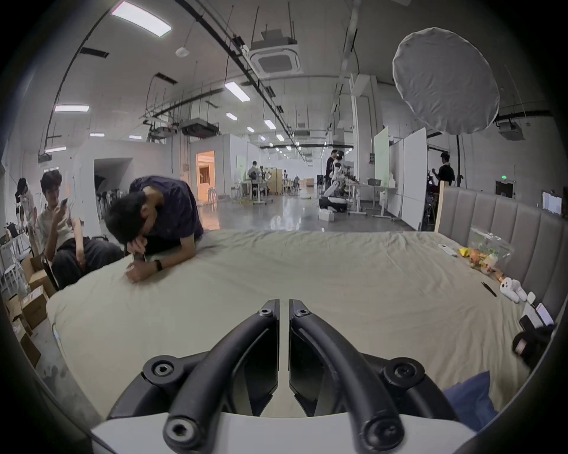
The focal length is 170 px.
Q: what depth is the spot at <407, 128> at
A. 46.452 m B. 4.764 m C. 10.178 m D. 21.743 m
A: B.
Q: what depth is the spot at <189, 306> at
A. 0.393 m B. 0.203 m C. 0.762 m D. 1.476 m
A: A.
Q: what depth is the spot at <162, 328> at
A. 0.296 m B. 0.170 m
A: A.
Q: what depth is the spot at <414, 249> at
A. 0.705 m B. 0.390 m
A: A.
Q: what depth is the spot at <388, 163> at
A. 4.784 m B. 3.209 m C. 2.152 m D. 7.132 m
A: B.
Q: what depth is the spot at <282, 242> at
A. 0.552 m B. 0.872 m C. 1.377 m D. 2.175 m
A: B.
